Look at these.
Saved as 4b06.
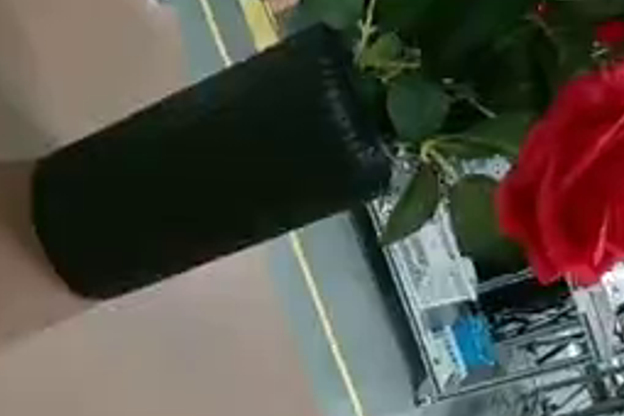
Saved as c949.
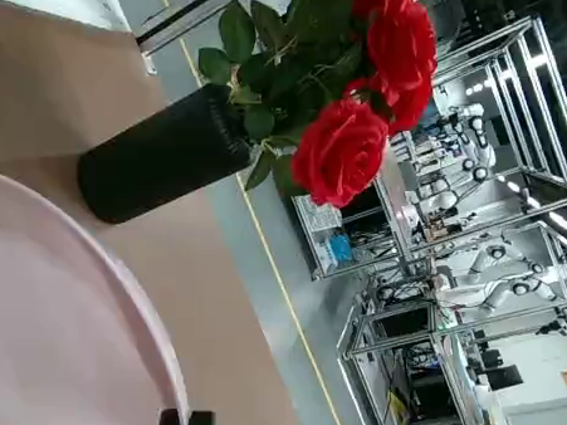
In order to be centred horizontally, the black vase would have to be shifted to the right.
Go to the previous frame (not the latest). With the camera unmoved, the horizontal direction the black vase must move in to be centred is right.
